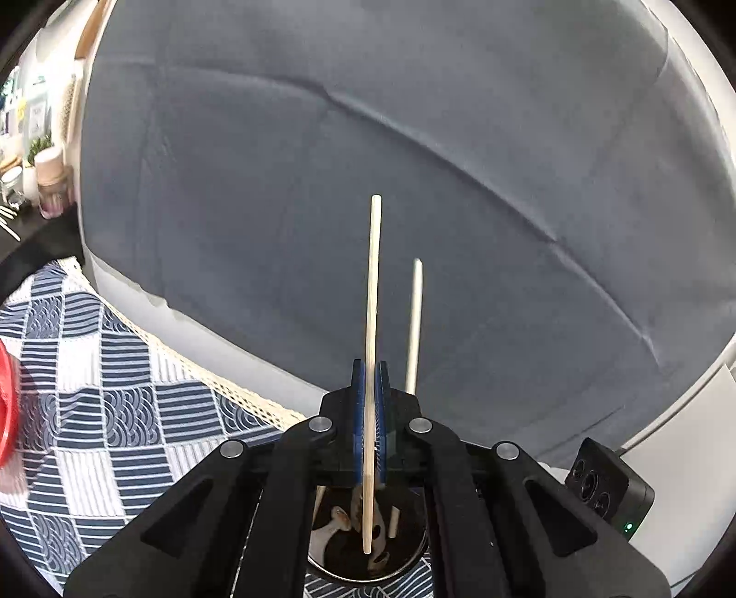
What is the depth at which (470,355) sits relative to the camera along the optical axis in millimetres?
279

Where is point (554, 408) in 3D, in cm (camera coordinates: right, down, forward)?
(26.7, 15.6, 31.6)

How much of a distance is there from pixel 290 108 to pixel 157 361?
0.310 meters

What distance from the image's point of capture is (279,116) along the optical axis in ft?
0.566

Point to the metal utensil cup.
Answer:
(361,559)

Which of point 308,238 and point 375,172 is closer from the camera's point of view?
point 375,172

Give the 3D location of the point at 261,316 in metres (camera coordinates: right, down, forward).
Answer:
(-0.116, 0.020, 0.299)

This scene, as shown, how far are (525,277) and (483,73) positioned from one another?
16.7 cm

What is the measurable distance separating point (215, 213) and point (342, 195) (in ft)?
0.413

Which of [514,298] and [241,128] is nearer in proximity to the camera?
[241,128]

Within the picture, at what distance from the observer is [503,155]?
165mm

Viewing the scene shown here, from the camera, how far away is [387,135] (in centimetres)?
17.3

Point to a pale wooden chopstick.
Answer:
(374,295)

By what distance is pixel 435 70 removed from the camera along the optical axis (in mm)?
139

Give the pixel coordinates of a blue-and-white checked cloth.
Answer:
[106, 405]

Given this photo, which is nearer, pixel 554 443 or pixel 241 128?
pixel 241 128

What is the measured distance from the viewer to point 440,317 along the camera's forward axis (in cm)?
25.6

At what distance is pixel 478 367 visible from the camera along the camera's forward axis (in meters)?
0.288

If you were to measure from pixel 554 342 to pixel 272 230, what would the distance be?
0.979ft

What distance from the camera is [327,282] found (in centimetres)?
25.6
